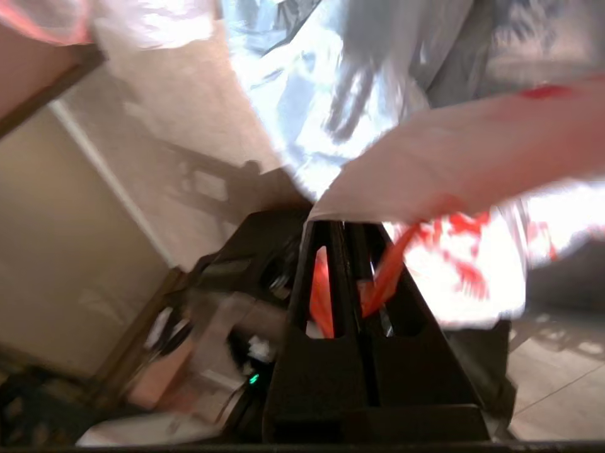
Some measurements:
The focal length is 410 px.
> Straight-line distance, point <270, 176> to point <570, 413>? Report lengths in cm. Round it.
Close to 83 cm.
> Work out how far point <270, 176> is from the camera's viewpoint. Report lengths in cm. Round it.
It's 71 cm away.
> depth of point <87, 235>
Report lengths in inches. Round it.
I'd estimate 38 in.
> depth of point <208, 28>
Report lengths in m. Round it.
I'd say 0.45 m.
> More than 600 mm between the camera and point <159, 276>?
yes
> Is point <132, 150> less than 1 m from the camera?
yes
